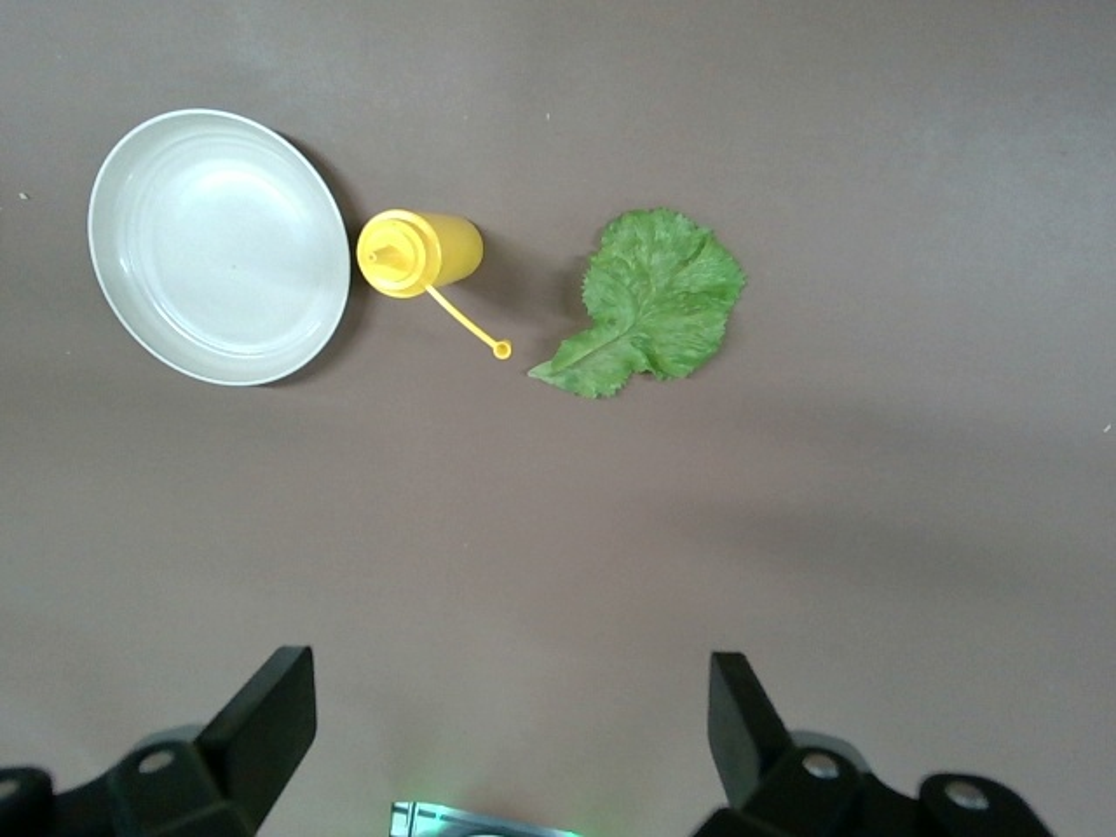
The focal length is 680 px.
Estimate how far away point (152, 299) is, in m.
0.522
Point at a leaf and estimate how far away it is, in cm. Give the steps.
Location: (660, 288)
Edge pixels: (605, 395), (694, 225)
Size in the image = sqrt((694 - 605)^2 + (395 - 225)^2) = 192 px
Physical size: about 14.1 cm
Distance = focal length * physical size / size in the image = 680 * 14.1 / 192 = 49.9 cm
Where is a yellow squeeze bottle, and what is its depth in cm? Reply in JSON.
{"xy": [412, 253], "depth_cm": 36.1}
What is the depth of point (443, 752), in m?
0.646
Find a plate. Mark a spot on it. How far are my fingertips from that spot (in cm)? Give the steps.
Where the fingertips would meet: at (517, 667), depth: about 16.4 cm
Plate: at (218, 244), depth: about 51.1 cm
Ahead = object depth - fingertip depth = 51.1 - 16.4 = 34.7 cm
Right of the fingertips: about -25.1 cm
Down from the fingertips: about -19.4 cm
Distance = sqrt(ahead^2 + right^2 + down^2) = sqrt(34.7^2 + (-25.1)^2 + (-19.4)^2) = 47.0 cm
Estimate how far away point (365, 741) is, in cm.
65.0
